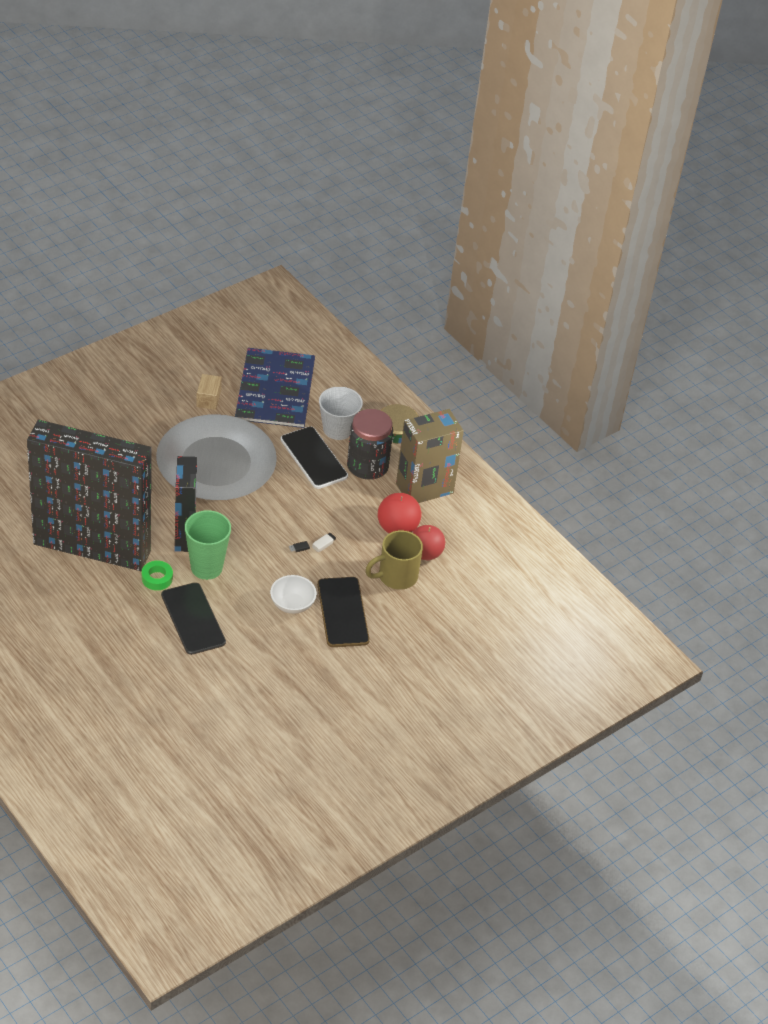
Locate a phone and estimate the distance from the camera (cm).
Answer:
(314, 457), 396.3 cm

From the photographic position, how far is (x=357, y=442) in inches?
152.66

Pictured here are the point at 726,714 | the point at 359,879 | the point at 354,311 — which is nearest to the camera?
the point at 359,879

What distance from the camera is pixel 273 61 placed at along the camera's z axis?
606.3cm

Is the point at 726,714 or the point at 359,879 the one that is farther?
the point at 726,714

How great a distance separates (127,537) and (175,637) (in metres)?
0.205

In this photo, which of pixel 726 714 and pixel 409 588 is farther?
pixel 726 714

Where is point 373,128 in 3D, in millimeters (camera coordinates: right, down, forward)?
(-30, -1113, 5878)

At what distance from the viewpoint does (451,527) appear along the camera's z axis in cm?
387.8

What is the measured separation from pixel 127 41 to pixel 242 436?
8.156ft

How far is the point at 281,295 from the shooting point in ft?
14.088

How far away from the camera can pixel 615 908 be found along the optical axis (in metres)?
4.142

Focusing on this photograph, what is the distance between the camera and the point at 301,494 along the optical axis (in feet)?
12.809

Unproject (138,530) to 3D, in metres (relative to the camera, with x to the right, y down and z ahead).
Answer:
(-0.443, 0.033, 3.655)

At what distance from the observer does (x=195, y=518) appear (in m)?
3.700

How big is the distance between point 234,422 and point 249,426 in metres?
0.032

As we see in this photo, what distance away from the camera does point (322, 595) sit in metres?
3.723

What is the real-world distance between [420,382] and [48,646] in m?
1.801
